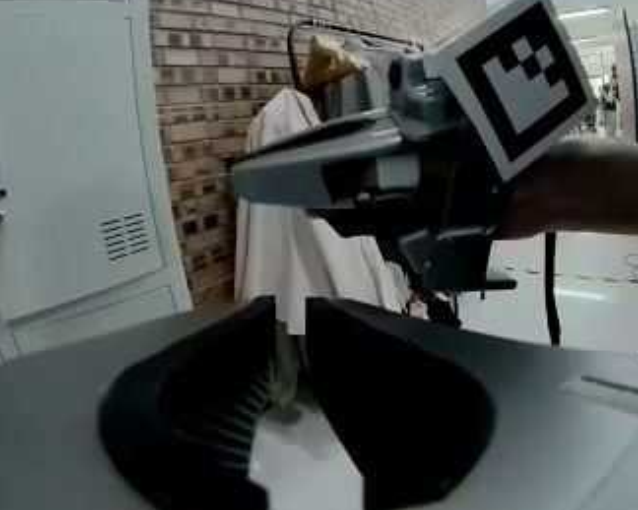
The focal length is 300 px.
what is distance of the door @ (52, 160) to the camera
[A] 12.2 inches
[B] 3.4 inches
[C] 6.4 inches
A
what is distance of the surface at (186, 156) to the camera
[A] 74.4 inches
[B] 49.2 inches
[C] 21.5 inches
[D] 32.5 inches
D
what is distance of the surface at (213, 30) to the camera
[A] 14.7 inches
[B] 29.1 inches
B
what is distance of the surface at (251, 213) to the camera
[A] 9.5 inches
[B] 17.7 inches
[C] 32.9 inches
C
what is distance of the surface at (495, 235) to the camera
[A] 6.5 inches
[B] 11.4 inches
A
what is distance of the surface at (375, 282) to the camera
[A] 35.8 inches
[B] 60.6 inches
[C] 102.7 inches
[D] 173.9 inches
A
